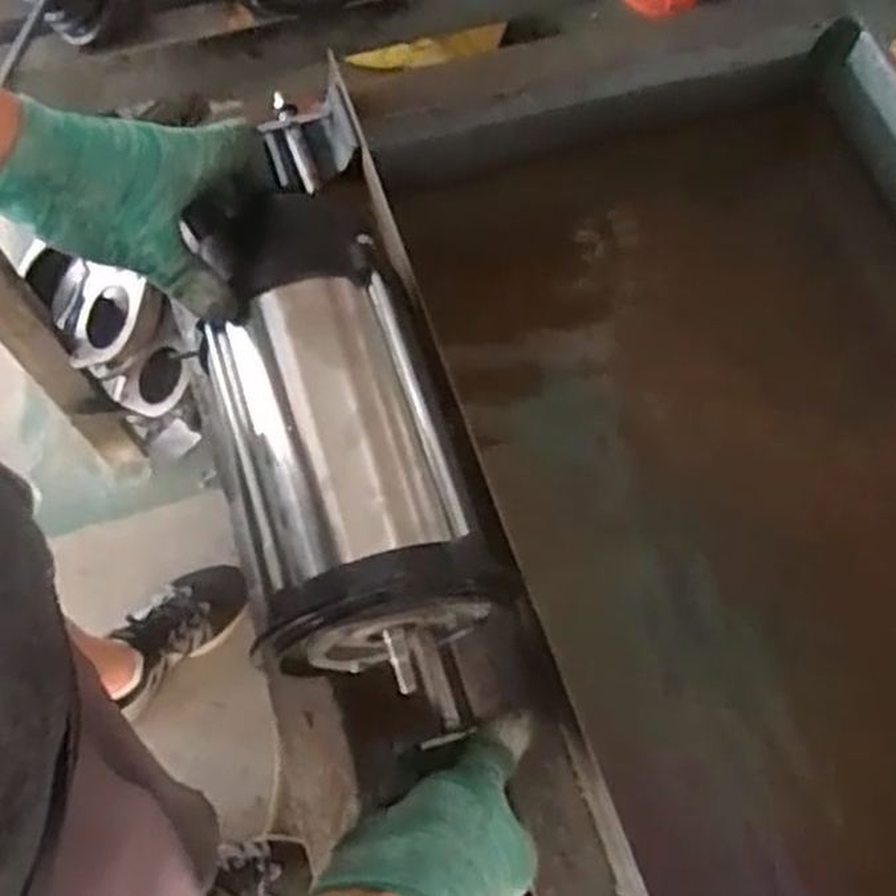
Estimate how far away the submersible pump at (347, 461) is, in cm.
51.4
